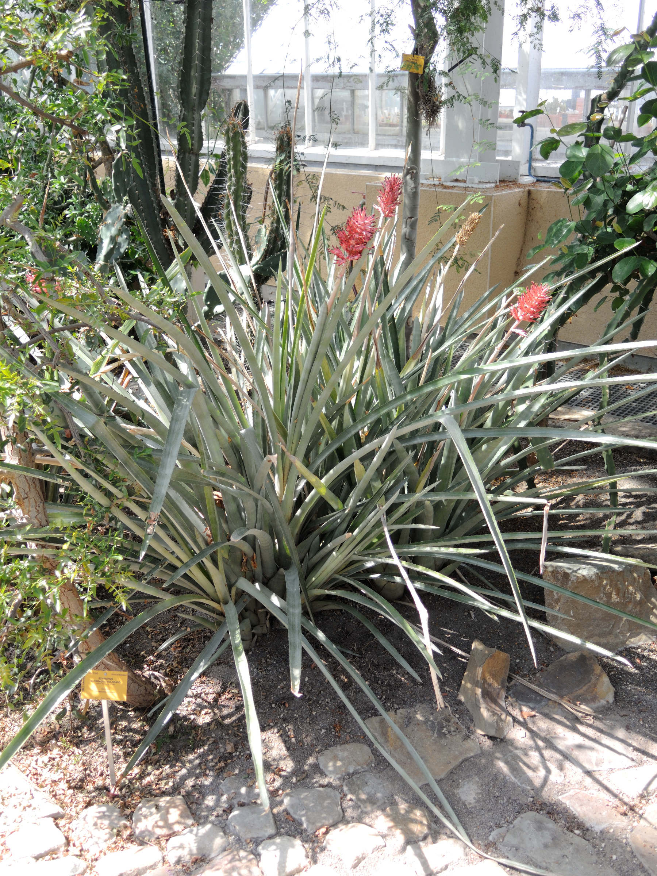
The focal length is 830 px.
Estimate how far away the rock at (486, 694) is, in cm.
219.1
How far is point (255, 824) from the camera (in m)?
1.808
